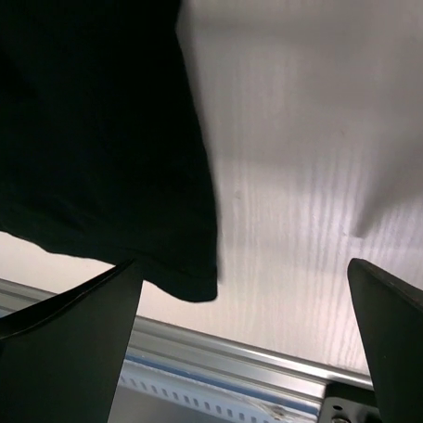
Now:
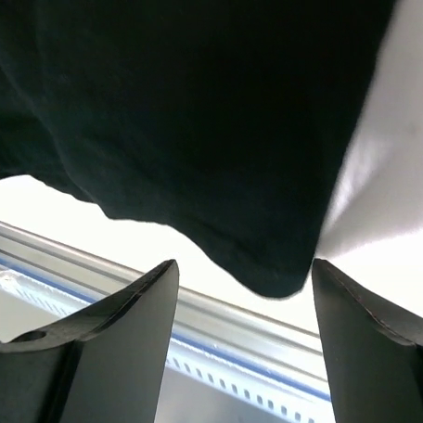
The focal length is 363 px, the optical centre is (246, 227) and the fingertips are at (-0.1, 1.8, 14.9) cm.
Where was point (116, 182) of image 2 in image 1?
[46, 229]
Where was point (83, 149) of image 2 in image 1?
[11, 211]
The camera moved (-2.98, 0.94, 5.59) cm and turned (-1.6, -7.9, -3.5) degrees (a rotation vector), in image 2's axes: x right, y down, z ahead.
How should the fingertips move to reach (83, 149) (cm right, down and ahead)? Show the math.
Match in image 1: (11, 211)
Lens distortion: small
Corrected for the turn = (11, 211) rotated by (1.6, 7.9, 3.5) degrees = (78, 191)
Disparity in y = 191 - 149 = 42 px
Pixels from centre = 191 - 227 = -36 px
Depth = (focal length × move down - pixels from centre × move ahead) / disparity = (363 × 0.94 - (-36) × 5.59) / 42 = (341.22 - (-201.24)) / 42 = 542.46 / 42 = 12.9 cm
Right of the camera = (x - centre x) × depth / focal length = (83 - 246) × 12.9 / 363 = -5.8 cm
Down from the camera = (y - centre y) × depth / focal length = (149 - 227) × 12.9 / 363 = -2.8 cm
Offset = (right, down, depth) - fingertips = (-5.8, -2.8, 12.9) - (-0.1, 1.8, 14.9) = (-5.7, -4.6, -2.0) cm
Would closing now pinch that exact spot? no
